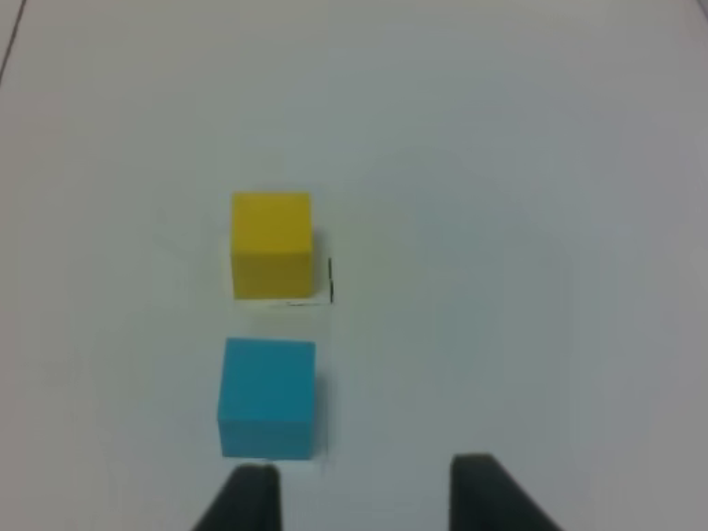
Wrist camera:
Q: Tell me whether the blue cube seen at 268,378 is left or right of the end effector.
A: left
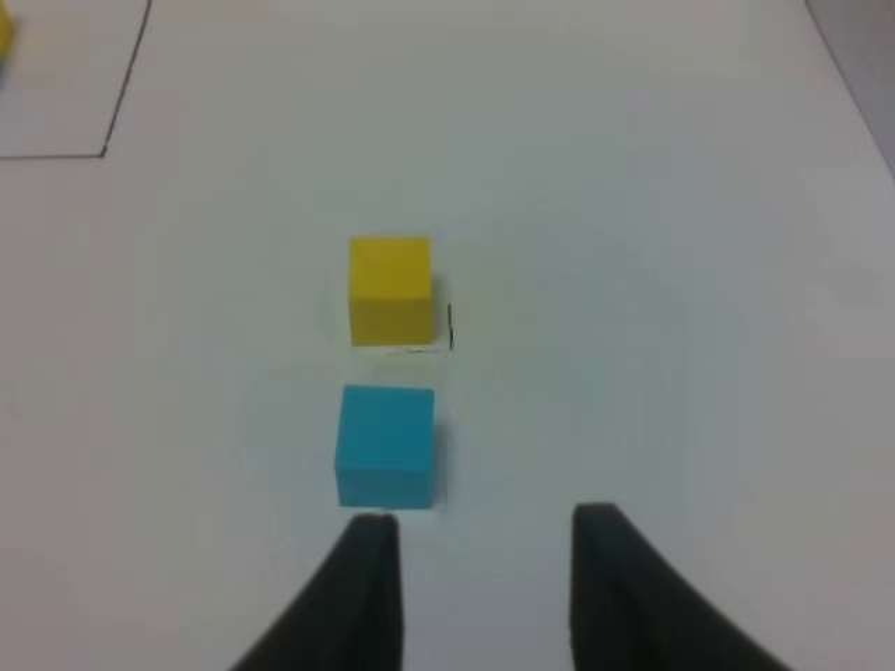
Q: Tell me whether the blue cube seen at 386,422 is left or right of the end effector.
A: left
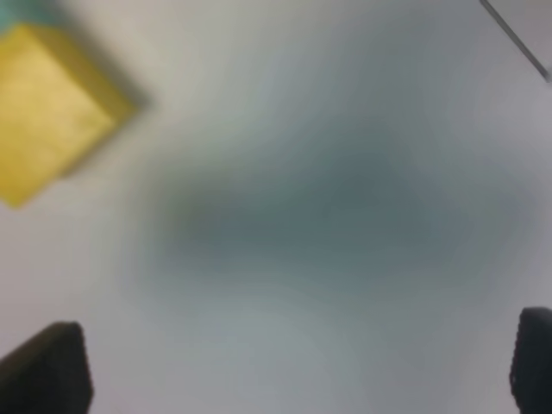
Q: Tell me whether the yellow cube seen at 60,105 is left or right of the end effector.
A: left
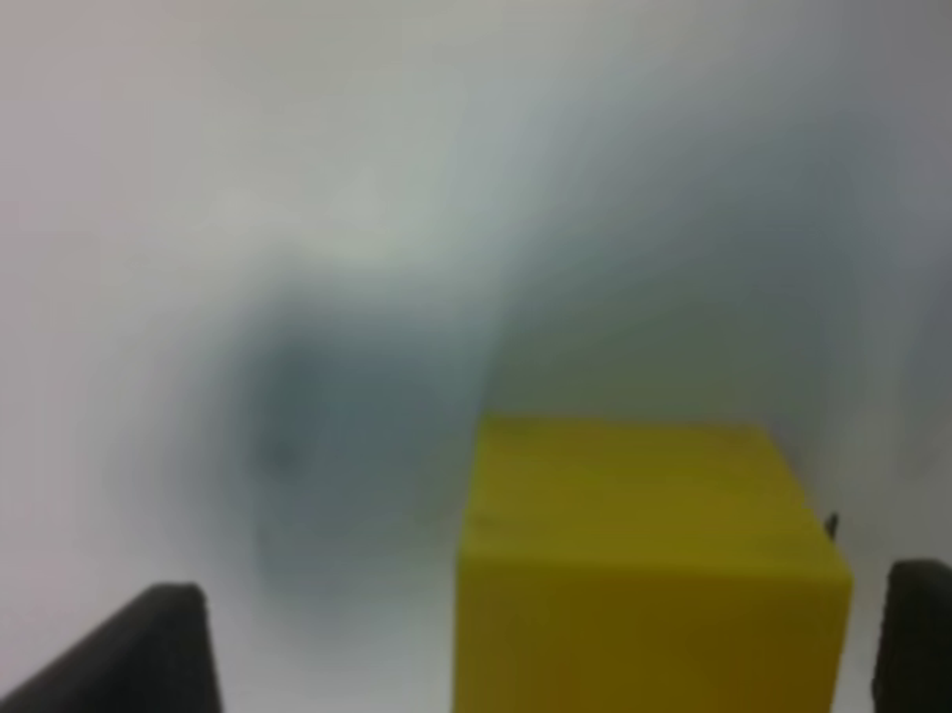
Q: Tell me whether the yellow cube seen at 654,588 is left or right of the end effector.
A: right
